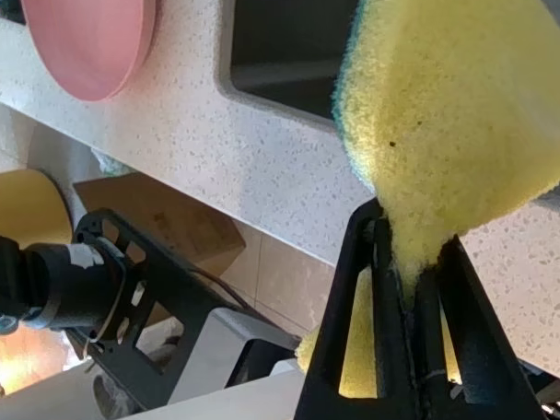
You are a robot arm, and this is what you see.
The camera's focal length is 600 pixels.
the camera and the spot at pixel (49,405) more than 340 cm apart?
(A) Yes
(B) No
B

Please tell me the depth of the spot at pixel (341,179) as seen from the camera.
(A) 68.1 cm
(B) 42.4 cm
B

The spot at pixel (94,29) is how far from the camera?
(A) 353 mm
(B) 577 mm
B

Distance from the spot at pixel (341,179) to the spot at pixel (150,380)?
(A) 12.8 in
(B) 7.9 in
A

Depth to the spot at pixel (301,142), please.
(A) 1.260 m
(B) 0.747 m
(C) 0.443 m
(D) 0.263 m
C

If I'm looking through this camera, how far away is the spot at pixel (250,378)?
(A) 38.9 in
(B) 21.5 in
B

